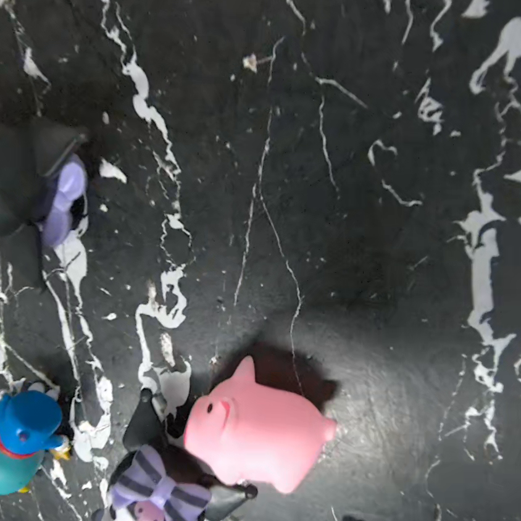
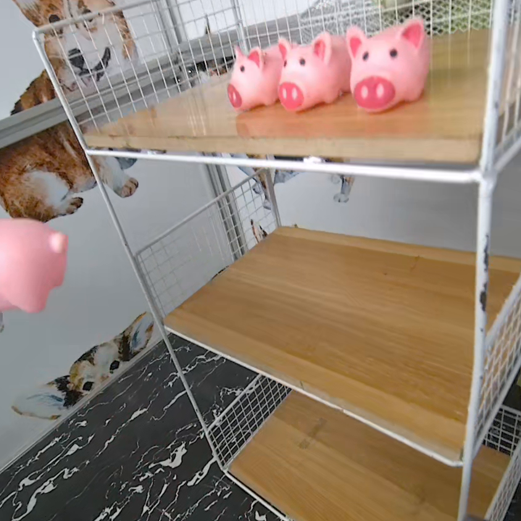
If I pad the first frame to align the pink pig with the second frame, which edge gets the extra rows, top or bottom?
bottom

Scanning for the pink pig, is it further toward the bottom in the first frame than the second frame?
yes

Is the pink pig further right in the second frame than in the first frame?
yes

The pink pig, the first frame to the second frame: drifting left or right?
right

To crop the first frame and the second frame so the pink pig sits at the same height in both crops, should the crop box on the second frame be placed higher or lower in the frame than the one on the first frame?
higher

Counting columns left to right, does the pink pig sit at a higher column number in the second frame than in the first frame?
yes

